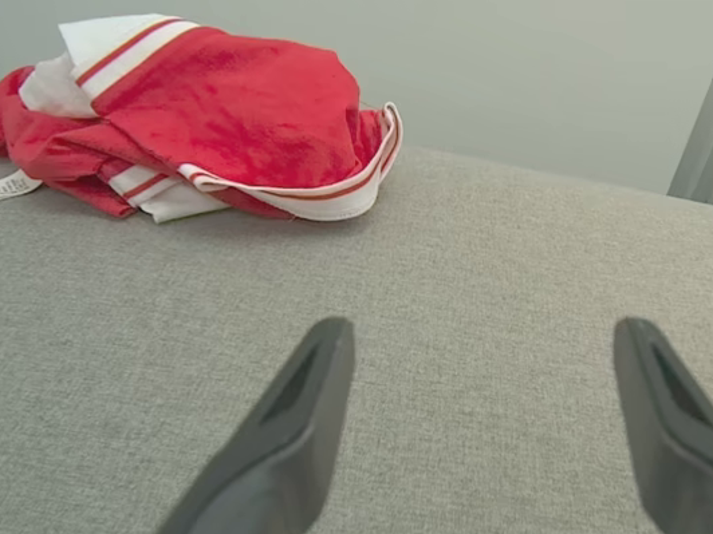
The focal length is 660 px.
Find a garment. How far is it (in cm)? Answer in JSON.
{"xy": [182, 121], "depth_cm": 33.4}
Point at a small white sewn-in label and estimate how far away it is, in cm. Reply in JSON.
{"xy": [16, 185], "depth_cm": 35.5}
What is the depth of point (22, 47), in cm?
75.3
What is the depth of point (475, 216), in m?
0.404
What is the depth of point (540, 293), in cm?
34.5
